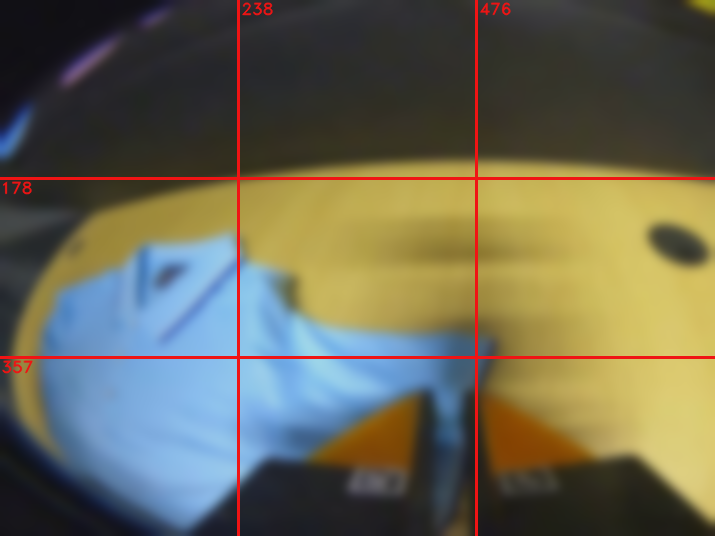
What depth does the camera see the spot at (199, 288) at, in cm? 27.6 centimetres
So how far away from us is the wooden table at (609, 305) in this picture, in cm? 17.5 centimetres
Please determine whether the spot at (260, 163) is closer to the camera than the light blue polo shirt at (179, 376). nope
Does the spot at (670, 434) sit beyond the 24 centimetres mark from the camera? nope
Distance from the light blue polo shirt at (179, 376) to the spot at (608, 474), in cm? 26.9 centimetres
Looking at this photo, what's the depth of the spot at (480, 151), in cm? 33.4 centimetres
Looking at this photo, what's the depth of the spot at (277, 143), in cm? 37.9 centimetres
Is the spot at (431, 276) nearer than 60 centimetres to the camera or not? yep
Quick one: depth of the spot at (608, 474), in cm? 5.0 centimetres
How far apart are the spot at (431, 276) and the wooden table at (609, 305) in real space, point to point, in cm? 13.6 centimetres
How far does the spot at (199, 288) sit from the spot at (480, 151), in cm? 33.8 centimetres
